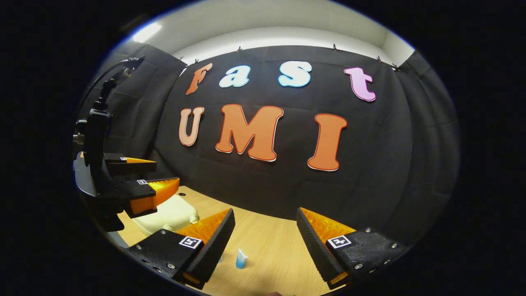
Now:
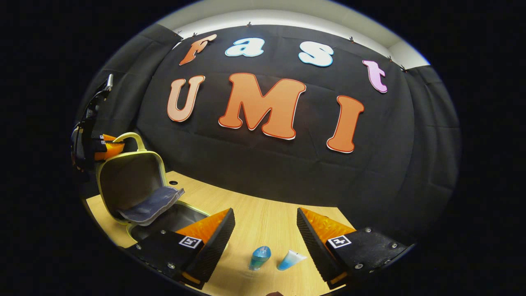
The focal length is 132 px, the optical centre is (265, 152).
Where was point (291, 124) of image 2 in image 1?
[272, 148]
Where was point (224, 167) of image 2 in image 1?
[222, 184]
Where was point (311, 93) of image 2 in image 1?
[289, 116]
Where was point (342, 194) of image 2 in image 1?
[333, 212]
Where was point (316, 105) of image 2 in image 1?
[294, 127]
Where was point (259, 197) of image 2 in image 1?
[252, 212]
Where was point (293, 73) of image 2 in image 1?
[273, 98]
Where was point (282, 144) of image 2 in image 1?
[266, 166]
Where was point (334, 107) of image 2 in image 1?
[313, 127]
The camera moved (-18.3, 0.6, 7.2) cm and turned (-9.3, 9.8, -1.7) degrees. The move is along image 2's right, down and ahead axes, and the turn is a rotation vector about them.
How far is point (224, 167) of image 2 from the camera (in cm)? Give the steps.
In image 1: (222, 184)
Lens distortion: too large to triangulate
Depth ≈ 65.1 cm
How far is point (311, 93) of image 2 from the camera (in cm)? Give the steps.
In image 1: (289, 116)
Lens distortion: too large to triangulate
Depth ≈ 51.1 cm
